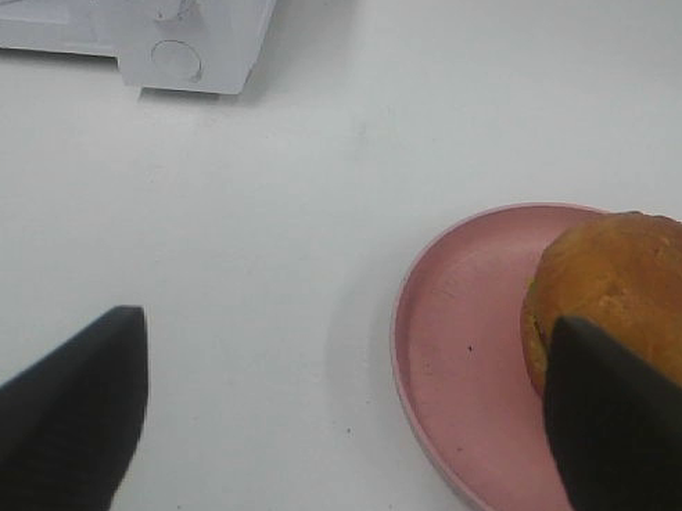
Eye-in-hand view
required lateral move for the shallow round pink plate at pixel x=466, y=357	right
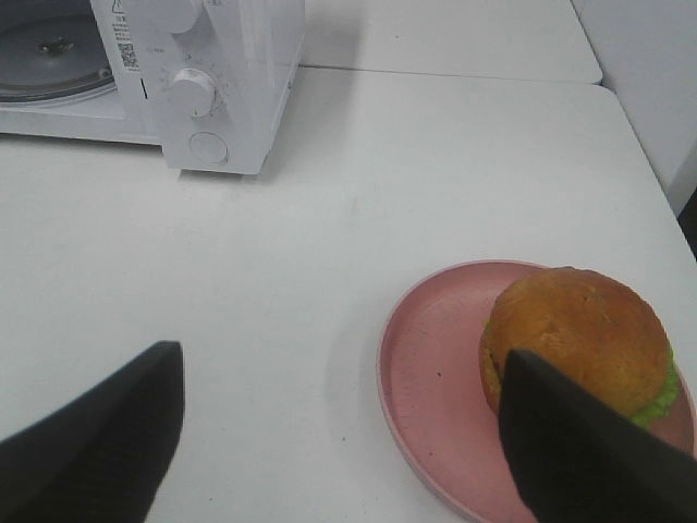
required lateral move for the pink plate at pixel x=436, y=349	right
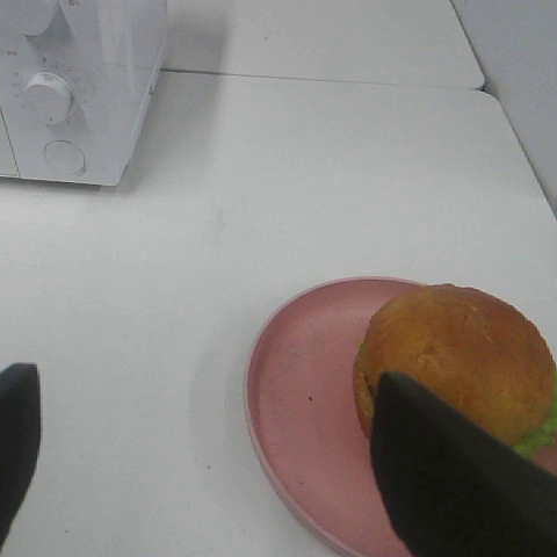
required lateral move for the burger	right
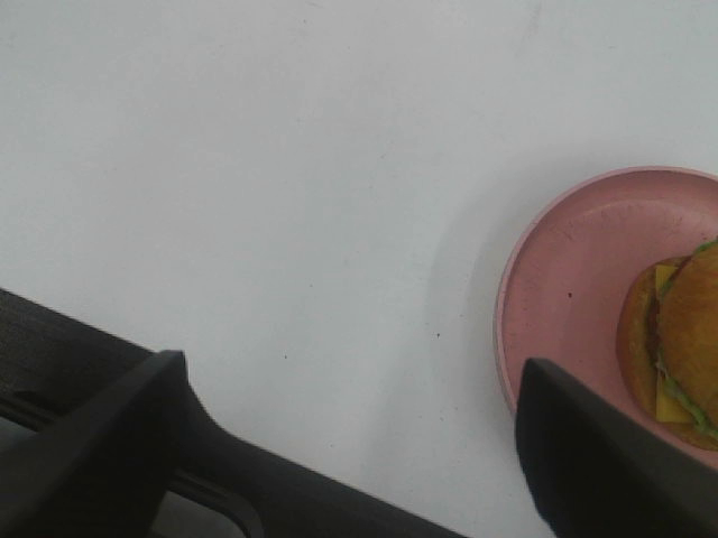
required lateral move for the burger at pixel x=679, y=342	right
